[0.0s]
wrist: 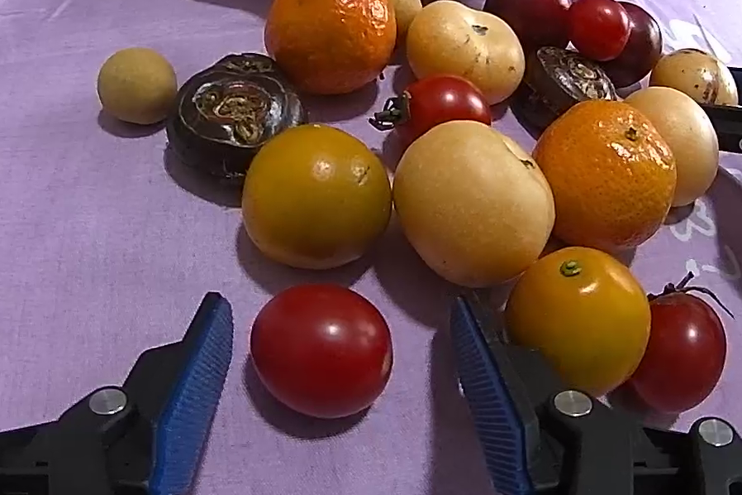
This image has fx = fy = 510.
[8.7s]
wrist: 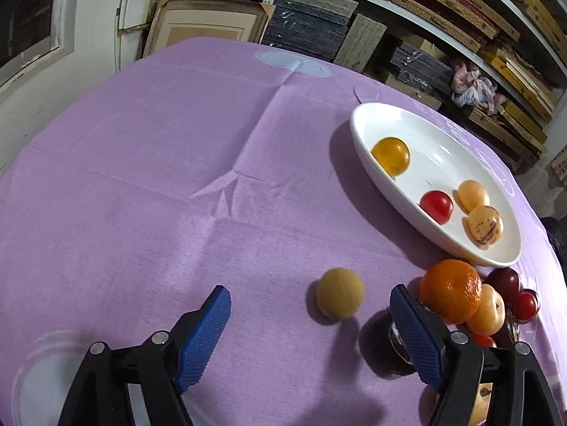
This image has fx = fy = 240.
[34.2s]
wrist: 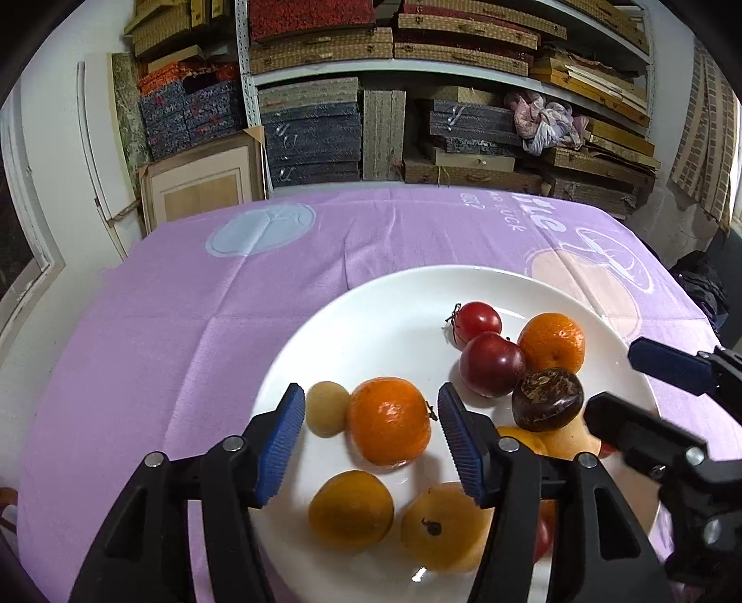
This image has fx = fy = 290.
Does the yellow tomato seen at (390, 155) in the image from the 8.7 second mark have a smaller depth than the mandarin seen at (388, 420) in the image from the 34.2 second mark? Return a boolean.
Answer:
false
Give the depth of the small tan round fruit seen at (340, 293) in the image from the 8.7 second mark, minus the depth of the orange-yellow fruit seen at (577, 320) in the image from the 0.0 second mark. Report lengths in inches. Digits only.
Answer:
1.2
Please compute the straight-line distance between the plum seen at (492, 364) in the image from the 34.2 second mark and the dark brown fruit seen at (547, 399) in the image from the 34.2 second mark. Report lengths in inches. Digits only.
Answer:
1.5
